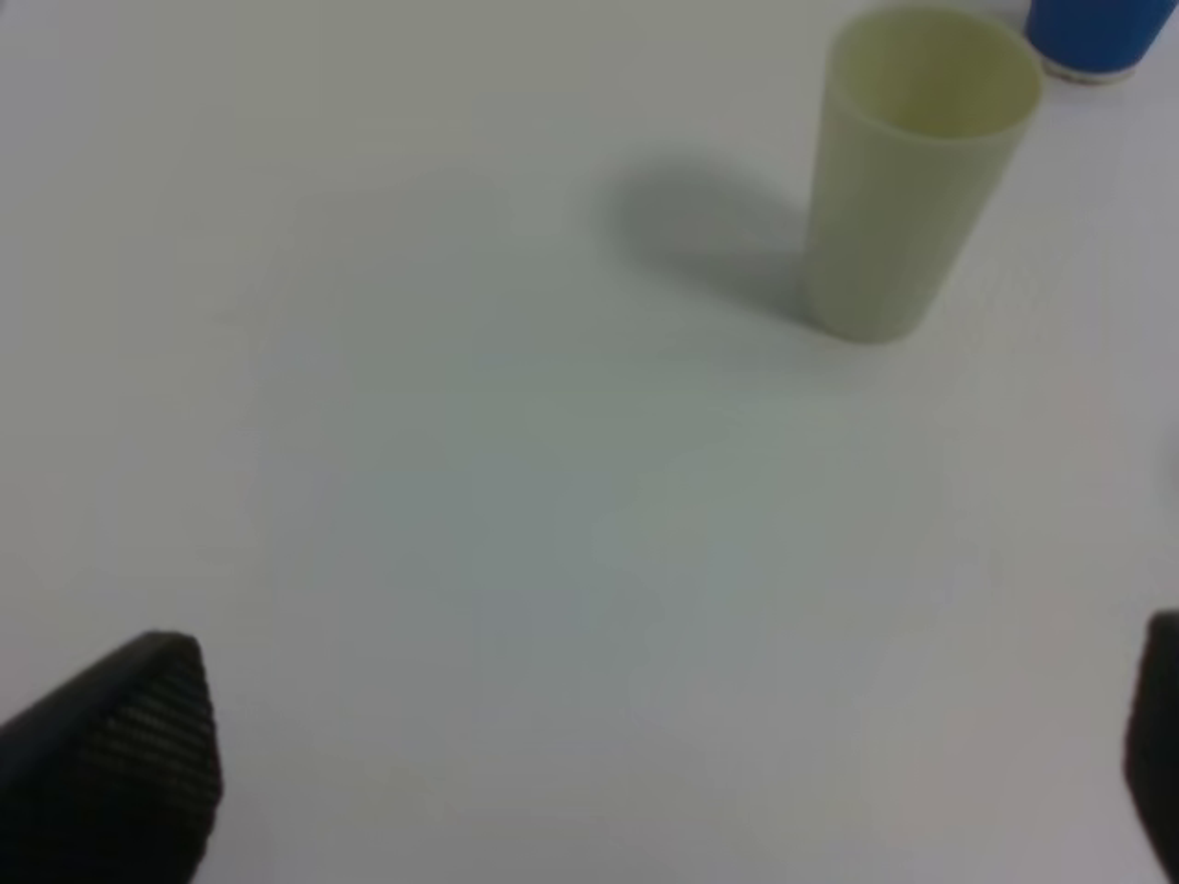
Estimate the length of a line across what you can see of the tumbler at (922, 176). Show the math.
Real size ≈ 6.6 cm
Edges: (814, 161), (995, 187)
Size in pixels = √((995 - 814)² + (187 - 161)²) = 183 px
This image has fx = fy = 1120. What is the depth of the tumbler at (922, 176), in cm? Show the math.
Depth = focal length × real size / size in pixels = 1120 × 6.6 / 183 = 40.4 cm
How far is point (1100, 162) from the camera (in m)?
0.546
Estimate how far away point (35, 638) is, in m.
0.374
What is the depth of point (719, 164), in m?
0.542
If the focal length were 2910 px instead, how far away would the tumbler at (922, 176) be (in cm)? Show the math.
Depth = focal length × real size / size in pixels = 2910 × 6.6 / 183 = 105.0 cm
